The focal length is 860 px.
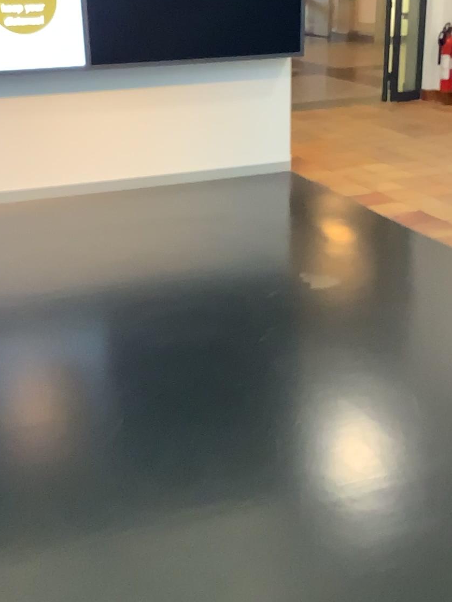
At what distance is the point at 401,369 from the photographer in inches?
133

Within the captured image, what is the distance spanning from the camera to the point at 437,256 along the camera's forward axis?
15.0 feet

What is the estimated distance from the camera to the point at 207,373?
3362mm

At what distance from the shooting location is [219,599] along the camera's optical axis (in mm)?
2188

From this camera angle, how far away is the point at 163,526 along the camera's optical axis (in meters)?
2.47

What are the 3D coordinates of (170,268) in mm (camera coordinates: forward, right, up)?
(4500, -286, 169)

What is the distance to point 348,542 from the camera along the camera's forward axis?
7.86 ft

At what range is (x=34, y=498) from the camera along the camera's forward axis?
2.60 m

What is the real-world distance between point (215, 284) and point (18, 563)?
7.05 ft

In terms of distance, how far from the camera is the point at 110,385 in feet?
10.8

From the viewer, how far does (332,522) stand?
2.48 meters

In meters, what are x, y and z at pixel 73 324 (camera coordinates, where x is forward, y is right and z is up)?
(3.83, -0.67, -0.11)

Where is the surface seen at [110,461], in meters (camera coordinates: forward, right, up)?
(2.78, -0.37, -0.51)
